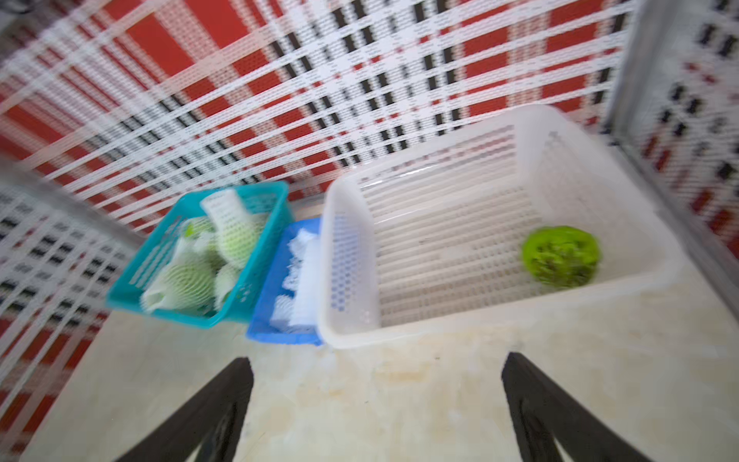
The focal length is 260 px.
Prompt: Camera view: the small blue tray located at (260,332) left or right of the gripper?
Response: left

Prompt: From the tips of the fingers, how far forward along the approach axis is the small blue tray located at (260,332)? Give it in inches.
Response: ~8.5 inches

